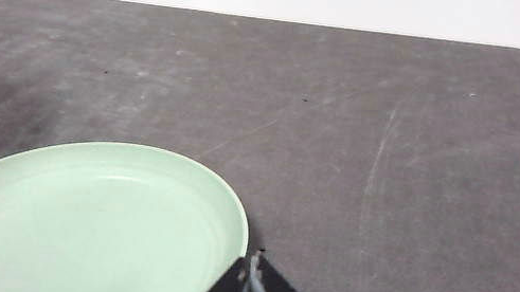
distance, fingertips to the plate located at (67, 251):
19.9 centimetres
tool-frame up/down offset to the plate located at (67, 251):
down 7.8 centimetres
